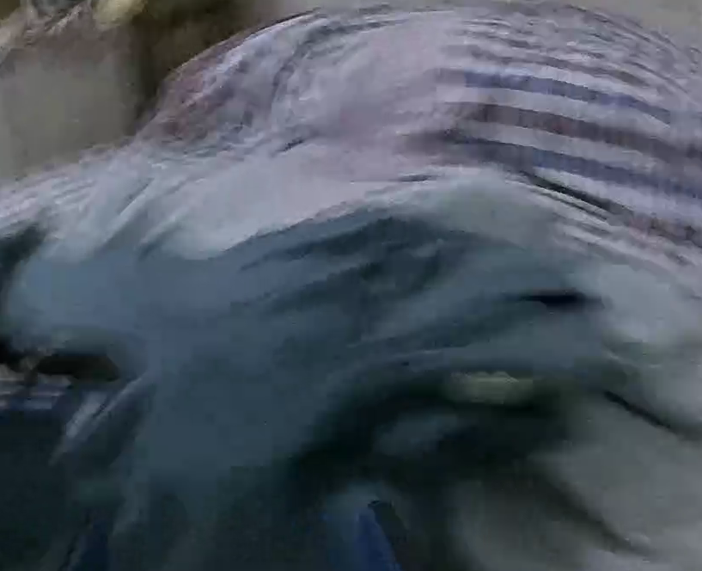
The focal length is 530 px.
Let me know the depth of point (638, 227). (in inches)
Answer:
22.7
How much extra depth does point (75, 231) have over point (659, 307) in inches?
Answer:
8.4
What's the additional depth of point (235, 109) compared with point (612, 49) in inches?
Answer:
7.3
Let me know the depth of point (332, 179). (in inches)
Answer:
29.3
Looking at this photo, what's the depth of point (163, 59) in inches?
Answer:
51.2
